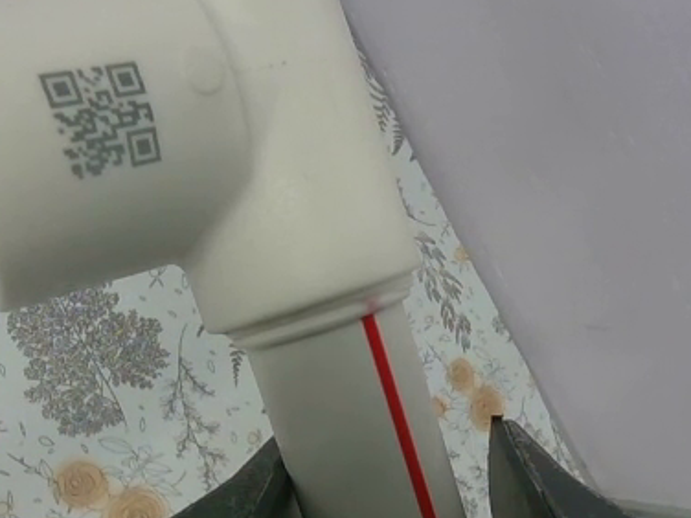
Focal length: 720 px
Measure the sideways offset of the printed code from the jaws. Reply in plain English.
The lateral move that lines the hand up with the printed code is 0.031 m left.
